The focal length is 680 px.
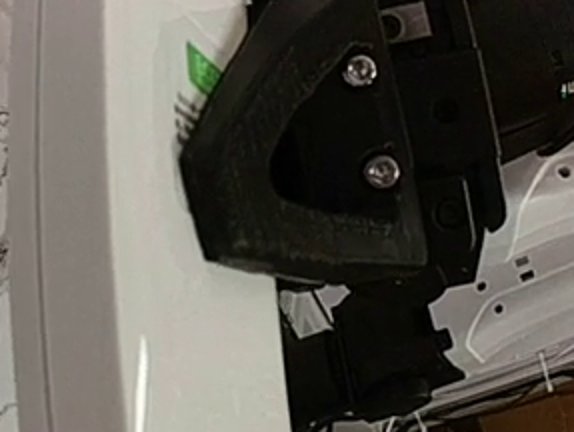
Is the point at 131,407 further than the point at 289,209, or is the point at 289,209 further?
the point at 289,209

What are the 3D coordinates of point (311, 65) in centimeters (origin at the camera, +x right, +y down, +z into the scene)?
(0.4, -2.6, 11.4)

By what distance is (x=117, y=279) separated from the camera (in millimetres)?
66

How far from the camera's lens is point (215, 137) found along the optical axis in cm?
8.6

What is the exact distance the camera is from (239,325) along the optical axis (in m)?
0.094

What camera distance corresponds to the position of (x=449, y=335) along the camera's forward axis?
406mm

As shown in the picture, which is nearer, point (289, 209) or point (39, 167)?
point (39, 167)

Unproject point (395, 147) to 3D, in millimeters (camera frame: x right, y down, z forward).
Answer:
(23, -14, 140)

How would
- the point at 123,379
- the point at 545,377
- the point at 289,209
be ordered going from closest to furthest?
the point at 123,379, the point at 289,209, the point at 545,377

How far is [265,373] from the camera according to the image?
0.100 meters

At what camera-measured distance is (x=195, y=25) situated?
0.316 feet

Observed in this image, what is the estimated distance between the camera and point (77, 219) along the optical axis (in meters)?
0.068

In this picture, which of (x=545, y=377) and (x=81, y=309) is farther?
(x=545, y=377)

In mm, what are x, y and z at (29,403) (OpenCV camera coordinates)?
(-27, 19, 66)

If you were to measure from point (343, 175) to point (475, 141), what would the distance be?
0.037m

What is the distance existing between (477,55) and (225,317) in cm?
9.5

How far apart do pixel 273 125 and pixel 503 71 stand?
14.0 cm

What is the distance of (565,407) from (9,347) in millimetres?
2473

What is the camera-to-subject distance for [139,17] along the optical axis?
3.14 inches

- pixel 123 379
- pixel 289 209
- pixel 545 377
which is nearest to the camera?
pixel 123 379

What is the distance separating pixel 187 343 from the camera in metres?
0.077

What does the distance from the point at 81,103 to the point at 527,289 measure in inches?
14.24

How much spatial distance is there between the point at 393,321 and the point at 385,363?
27 mm
